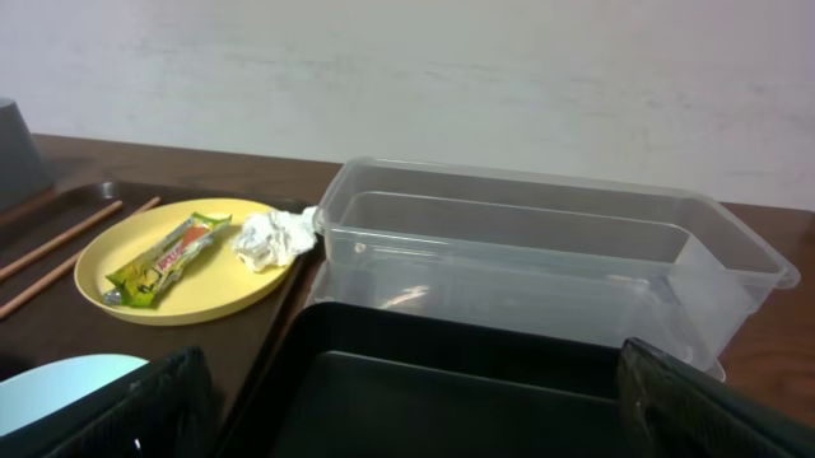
Prompt: how far is the round yellow plate near (219, 288) away from the gripper tips
A) 304mm
B) 551mm
Response: A)

Prompt: lateral delta fingertips to the green-yellow-orange snack wrapper near (148, 274)
A) left: 214mm
B) right: 214mm
Response: A)

